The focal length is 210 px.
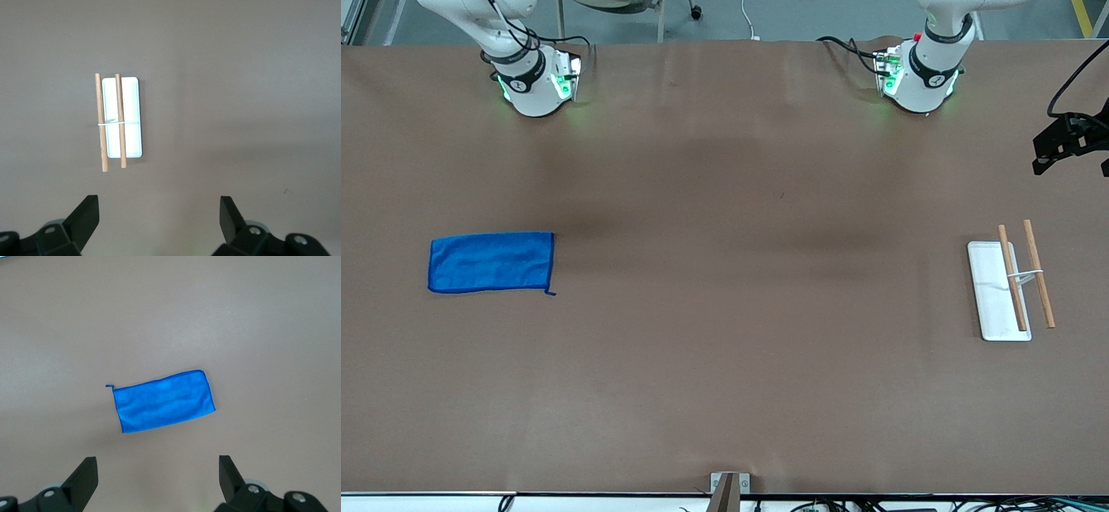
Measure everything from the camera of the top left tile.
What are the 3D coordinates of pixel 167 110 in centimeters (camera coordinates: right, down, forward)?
(-1.4, -5.9, 61.8)

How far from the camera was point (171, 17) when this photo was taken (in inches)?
22.92

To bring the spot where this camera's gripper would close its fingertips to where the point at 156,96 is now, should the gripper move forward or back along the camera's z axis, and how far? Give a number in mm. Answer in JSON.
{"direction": "forward", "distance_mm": 449}

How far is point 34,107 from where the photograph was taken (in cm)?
62.7

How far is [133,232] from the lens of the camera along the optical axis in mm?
676

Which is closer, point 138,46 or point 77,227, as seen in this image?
point 77,227

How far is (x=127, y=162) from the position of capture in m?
0.644

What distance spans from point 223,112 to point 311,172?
33.6cm

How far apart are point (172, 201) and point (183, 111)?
28.5cm

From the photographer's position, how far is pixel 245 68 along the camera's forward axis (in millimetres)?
596

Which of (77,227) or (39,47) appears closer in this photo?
(77,227)

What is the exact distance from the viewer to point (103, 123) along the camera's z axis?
0.539 m

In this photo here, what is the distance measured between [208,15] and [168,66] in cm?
17.9

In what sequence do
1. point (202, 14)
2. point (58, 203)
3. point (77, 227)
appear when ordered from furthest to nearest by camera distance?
point (58, 203) → point (202, 14) → point (77, 227)

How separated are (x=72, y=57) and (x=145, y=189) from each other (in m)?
0.454

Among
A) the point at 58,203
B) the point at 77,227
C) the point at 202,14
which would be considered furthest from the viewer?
the point at 58,203

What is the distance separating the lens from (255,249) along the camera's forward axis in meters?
0.091

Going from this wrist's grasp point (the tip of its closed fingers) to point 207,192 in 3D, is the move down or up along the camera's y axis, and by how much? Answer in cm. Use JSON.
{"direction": "down", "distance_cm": 13.5}

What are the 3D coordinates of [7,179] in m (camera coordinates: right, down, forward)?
(-0.531, 0.159, 0.661)

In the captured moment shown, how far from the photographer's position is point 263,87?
1.975ft

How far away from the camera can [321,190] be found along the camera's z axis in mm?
640

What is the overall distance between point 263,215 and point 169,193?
1.013ft

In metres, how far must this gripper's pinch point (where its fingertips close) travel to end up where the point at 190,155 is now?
0.475

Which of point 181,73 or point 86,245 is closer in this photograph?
point 181,73

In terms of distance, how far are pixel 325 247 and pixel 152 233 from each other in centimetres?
56.2

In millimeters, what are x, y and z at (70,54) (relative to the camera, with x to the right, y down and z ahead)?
(-299, -223, 604)

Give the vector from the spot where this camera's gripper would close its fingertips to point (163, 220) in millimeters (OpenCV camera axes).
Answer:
(-17, 230, 503)
